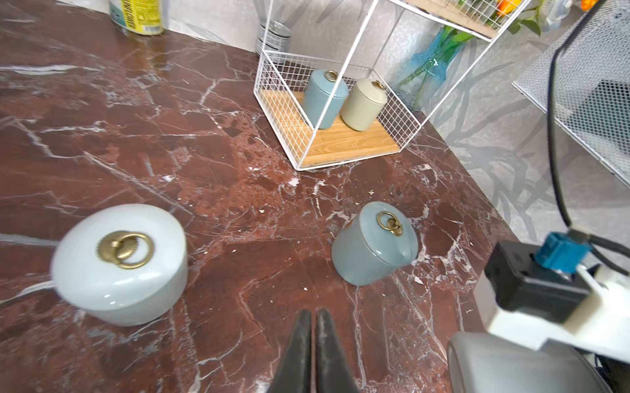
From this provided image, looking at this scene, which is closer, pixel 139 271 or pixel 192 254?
pixel 139 271

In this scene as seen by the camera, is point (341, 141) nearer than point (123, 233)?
No

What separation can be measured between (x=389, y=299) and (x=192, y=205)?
29.1 cm

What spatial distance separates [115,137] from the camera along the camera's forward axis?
11.21 inches

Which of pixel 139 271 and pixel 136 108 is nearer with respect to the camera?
pixel 139 271

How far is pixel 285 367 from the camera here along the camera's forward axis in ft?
0.211

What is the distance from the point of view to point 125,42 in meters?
0.384

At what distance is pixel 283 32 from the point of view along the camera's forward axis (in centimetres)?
51.0

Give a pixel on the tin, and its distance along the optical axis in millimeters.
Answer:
(142, 15), 390 millimeters

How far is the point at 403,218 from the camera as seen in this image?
0.278 metres

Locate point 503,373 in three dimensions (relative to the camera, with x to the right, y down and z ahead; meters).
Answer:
(0.134, 0.118, 0.155)

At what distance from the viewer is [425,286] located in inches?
13.86

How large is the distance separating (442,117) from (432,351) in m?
0.741

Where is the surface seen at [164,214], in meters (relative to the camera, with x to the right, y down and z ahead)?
(-0.123, 0.015, 0.183)

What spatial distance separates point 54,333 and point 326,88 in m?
0.416

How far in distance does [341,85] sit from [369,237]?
0.279 metres

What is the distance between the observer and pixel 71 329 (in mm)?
182

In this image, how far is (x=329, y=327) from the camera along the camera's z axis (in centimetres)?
8.1
